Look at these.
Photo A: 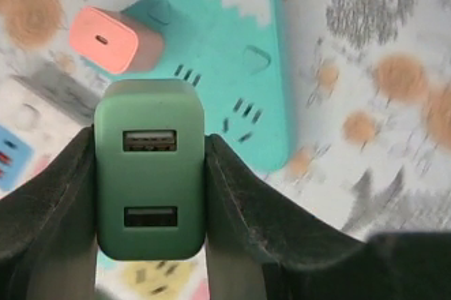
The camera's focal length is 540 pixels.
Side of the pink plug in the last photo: left.
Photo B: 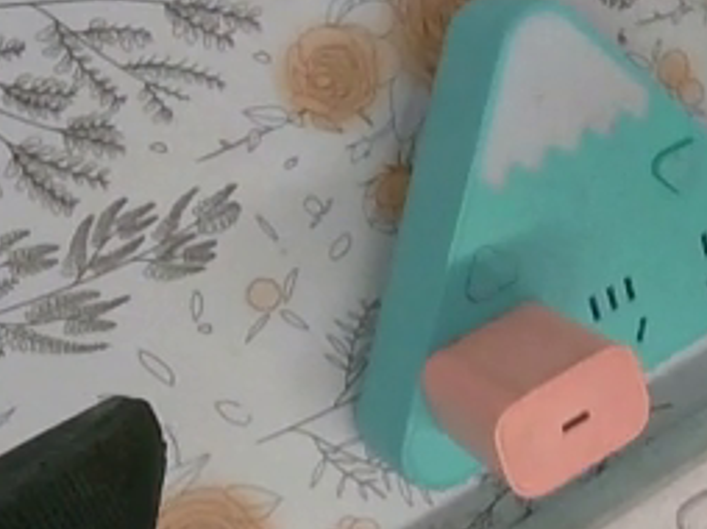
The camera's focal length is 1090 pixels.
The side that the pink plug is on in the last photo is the right.
